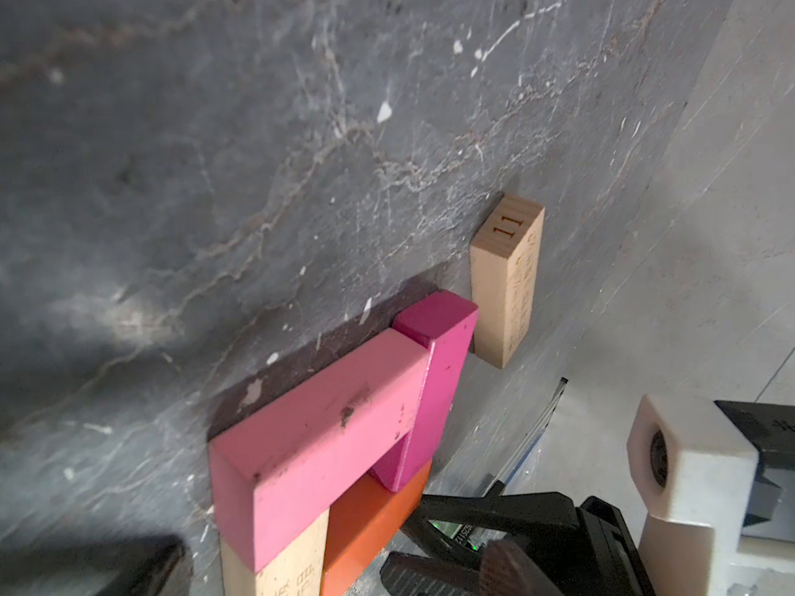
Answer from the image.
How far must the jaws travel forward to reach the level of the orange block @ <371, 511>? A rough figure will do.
4 centimeters.
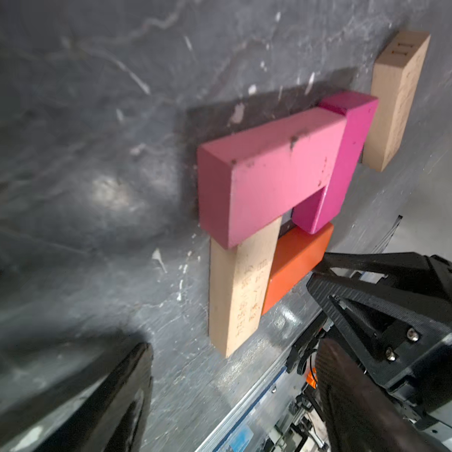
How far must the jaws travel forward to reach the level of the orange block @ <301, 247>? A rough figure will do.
5 centimeters.
